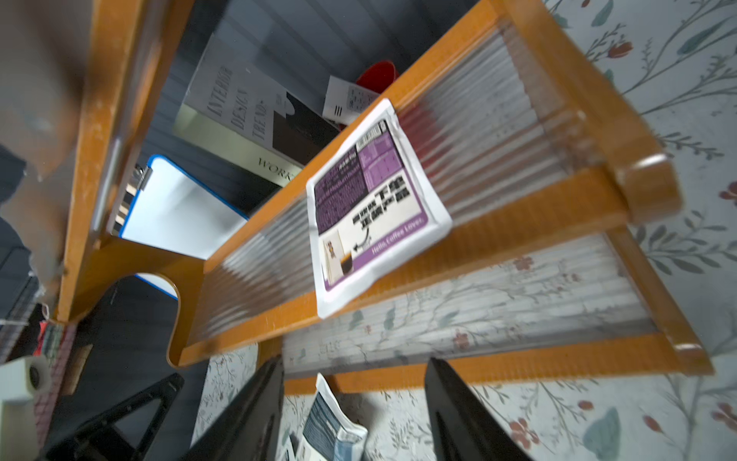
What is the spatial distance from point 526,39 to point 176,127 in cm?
31.0

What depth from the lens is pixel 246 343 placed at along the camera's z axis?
24.2 centimetres

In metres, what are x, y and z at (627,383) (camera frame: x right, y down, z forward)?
(0.183, 0.099, 0.175)

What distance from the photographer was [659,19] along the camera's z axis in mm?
227

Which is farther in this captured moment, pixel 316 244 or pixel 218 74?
pixel 218 74

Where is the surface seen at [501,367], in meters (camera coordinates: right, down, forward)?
(0.115, 0.105, 0.207)

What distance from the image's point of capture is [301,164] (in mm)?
347

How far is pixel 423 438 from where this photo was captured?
253 mm

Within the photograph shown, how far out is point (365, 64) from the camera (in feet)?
1.483

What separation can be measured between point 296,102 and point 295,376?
0.420 meters

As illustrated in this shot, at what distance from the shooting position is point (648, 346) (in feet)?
0.517

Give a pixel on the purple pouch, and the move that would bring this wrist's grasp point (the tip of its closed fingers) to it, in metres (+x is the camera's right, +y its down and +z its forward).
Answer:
(370, 208), offset (0.008, -0.062, 0.070)

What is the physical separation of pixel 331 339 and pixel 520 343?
0.254 m

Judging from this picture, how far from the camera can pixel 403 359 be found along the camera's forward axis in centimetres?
29.5

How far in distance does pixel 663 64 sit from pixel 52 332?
2.824 feet

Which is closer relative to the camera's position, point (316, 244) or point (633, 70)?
point (316, 244)

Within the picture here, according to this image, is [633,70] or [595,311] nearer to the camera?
[595,311]

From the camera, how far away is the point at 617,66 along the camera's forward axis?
0.238 m
